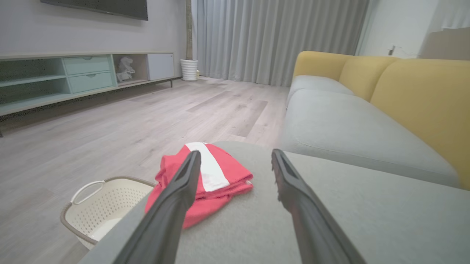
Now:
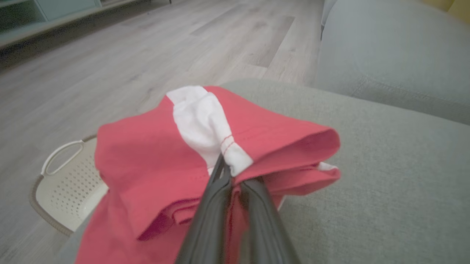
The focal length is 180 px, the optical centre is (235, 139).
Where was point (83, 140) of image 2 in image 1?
[104, 180]
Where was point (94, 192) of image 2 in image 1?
[99, 227]
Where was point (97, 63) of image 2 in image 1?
[108, 128]
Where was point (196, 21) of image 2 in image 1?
[192, 101]
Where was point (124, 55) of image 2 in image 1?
[132, 124]
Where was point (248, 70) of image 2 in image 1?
[231, 139]
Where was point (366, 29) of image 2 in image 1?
[303, 114]
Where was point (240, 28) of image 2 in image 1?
[226, 108]
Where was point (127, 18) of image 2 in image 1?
[135, 96]
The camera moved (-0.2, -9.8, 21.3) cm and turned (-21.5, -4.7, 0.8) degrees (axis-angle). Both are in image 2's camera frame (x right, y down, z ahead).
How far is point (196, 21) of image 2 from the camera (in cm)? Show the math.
Match in image 1: (192, 101)
Lens distortion: small
Without the rotation = (192, 101) rotated by (21.5, 4.7, -0.8) degrees = (200, 22)
Disparity in x = 200 - 196 = 4 px, too small to triangulate
Depth ≈ 168.9 cm
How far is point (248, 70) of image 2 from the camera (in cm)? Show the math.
Match in image 1: (231, 139)
Lens distortion: small
Without the rotation = (231, 139) rotated by (21.5, 4.7, -0.8) degrees = (246, 68)
Disparity in x = 246 - 248 = -2 px, too small to triangulate
Depth ≈ 106.0 cm
